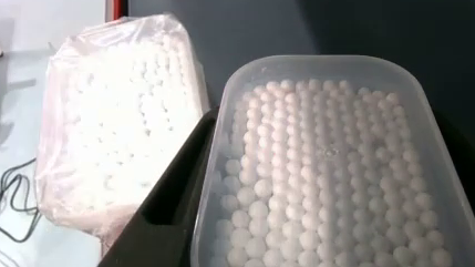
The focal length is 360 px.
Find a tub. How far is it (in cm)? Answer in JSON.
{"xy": [105, 136], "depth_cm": 13.9}
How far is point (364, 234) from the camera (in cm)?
8.9
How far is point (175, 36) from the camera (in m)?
0.159
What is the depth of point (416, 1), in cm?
27.7
